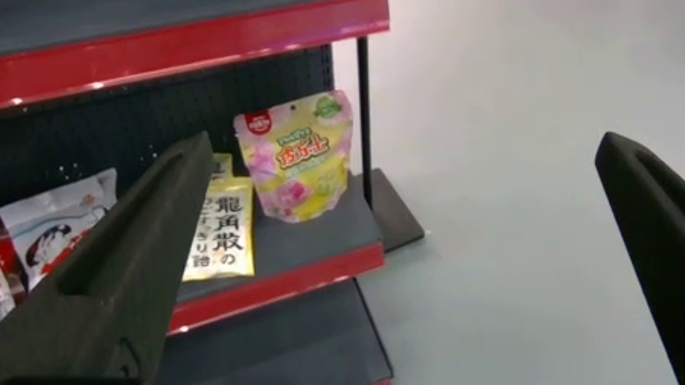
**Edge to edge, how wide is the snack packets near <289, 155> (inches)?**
6.4in

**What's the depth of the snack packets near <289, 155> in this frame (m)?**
0.750m

